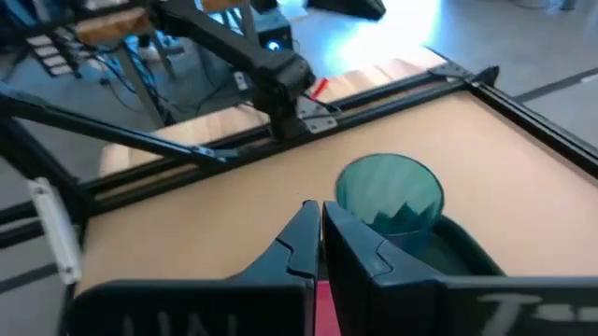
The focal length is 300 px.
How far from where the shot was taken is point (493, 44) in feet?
7.861

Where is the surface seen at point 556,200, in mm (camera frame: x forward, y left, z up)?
(415, -356, -46)

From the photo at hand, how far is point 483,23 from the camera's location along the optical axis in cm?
265.0

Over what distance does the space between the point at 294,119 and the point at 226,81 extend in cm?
165.6

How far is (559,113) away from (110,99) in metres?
3.007

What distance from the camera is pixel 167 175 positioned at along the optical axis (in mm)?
527

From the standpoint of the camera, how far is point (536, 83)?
2002mm

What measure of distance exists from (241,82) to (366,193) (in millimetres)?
1728

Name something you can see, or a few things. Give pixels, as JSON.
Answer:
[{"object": "cup", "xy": [388, 198]}]

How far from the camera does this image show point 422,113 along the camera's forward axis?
1.867 ft

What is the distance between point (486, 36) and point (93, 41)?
2751mm

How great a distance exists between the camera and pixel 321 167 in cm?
50.9

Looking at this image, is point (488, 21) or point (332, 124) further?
point (488, 21)

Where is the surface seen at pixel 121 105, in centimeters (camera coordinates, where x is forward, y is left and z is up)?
(220.4, 128.7, 44.9)

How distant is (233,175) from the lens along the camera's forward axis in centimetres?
52.0

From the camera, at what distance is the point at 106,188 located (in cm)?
52.5

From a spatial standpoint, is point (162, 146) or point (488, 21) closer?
point (162, 146)

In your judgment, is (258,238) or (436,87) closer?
(258,238)
